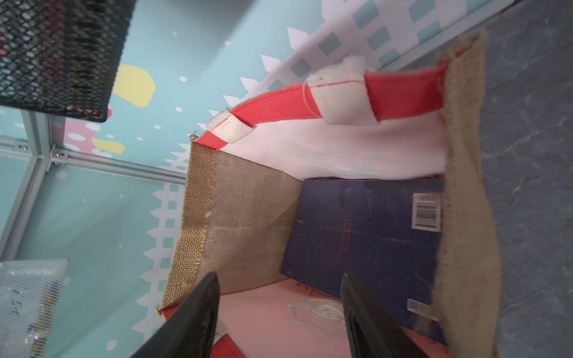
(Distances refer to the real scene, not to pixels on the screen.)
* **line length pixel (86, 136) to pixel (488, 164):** 31 inches
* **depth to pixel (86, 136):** 20 inches
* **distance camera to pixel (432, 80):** 4 inches
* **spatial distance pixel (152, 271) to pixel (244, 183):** 23 inches
